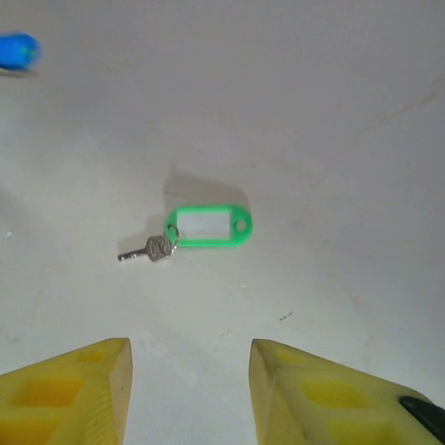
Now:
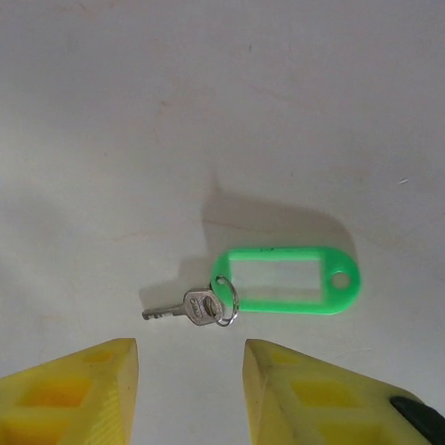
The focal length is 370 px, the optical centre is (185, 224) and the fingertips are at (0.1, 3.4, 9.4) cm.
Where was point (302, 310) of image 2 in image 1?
[217, 244]
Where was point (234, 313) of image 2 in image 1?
[176, 245]
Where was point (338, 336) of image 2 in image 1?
[239, 262]
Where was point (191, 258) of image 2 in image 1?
[154, 216]
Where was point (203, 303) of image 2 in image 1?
[158, 245]
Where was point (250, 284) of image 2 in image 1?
[188, 229]
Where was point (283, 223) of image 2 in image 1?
[210, 192]
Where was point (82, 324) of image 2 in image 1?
[74, 269]
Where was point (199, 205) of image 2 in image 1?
[162, 183]
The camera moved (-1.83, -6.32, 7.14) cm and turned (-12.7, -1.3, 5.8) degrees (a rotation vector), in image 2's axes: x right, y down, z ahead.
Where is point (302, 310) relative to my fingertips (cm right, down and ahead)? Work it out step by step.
In image 1: (217, 244)
Lens distortion: small
With the camera's turn undone = (217, 244) rotated by (12.7, 1.3, -5.8) degrees = (224, 158)
Shift in y = 158 - 310 = -152 px
Pixels from centre = 158 - 224 = -66 px
Depth = (focal length * move down - pixels from centre * move ahead) / shift = (370 * (-6.32) - (-66) * 7.14) / (-152) = (-2338.4 - (-471.24)) / (-152) = -1867.16 / (-152) = 12.3 cm
Right of the camera = (x - centre x) * depth / focal length = (302 - 185) * 12.3 / 370 = 3.9 cm
Down from the camera = (y - centre y) * depth / focal length = (310 - 224) * 12.3 / 370 = 2.9 cm
Offset = (right, down, depth) - fingertips = (3.9, 2.9, 12.3) - (0.1, 3.4, 9.4) = (3.8, -0.5, 2.9) cm
If I closed now, would that point be between the fingertips? no
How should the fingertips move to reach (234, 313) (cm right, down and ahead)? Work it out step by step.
In image 1: (176, 245)
Lens distortion: small
With the camera's turn undone = (176, 245) rotated by (12.7, 1.3, -5.8) degrees = (182, 163)
Shift in y = 163 - 313 = -150 px
Pixels from centre = 163 - 224 = -61 px
Depth = (focal length * move down - pixels from centre * move ahead) / shift = (370 * (-6.32) - (-61) * 7.14) / (-150) = (-2338.4 - (-435.54)) / (-150) = -1902.86 / (-150) = 12.7 cm
Right of the camera = (x - centre x) * depth / focal length = (234 - 185) * 12.7 / 370 = 1.7 cm
Down from the camera = (y - centre y) * depth / focal length = (313 - 224) * 12.7 / 370 = 3.1 cm
Offset = (right, down, depth) - fingertips = (1.7, 3.1, 12.7) - (0.1, 3.4, 9.4) = (1.6, -0.3, 3.3) cm
If I closed now, would that point be between the fingertips? no
